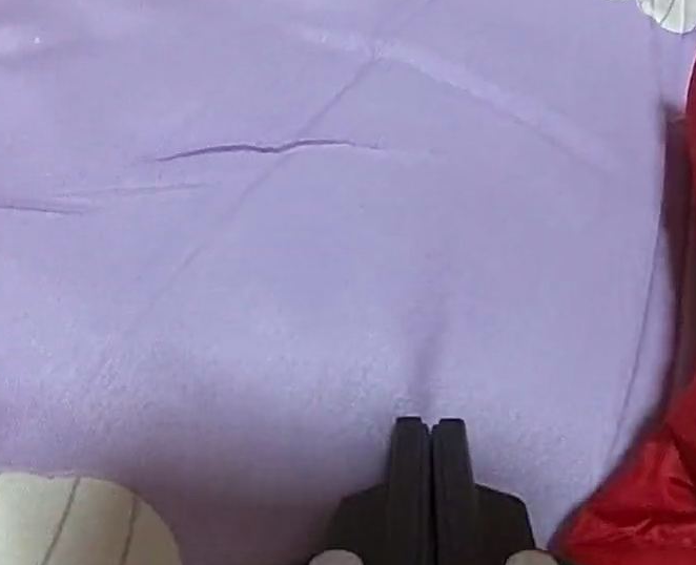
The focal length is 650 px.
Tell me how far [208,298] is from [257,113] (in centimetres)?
5.5

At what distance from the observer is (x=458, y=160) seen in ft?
0.51

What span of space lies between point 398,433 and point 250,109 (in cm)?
9.0

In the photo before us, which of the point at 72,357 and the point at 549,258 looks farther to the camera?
the point at 549,258

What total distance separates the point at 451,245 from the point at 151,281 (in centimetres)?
6.3

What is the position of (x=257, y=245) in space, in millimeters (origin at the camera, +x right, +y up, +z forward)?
(-18, 8, 132)

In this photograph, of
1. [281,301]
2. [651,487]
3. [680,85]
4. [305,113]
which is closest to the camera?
[651,487]

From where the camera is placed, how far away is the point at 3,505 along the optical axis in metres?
0.09

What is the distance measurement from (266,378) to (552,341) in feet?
0.19

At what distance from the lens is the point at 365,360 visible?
11.9cm

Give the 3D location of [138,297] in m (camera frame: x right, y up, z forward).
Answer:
(-0.040, -0.003, 0.120)

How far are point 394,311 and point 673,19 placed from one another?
17.8 centimetres

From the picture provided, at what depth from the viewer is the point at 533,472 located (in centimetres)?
10.9

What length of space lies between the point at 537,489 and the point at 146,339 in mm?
75

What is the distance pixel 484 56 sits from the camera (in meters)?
0.18

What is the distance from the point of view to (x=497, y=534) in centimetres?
8.4

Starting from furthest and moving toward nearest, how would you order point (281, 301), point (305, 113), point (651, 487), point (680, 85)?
point (680, 85) → point (305, 113) → point (281, 301) → point (651, 487)

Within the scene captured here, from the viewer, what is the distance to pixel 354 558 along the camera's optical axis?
0.08m

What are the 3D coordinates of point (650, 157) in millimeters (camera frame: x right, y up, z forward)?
(84, 36, 168)

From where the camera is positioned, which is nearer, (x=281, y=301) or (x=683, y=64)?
(x=281, y=301)

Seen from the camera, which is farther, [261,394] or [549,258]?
[549,258]

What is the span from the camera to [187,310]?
0.395ft

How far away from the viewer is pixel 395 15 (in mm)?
191
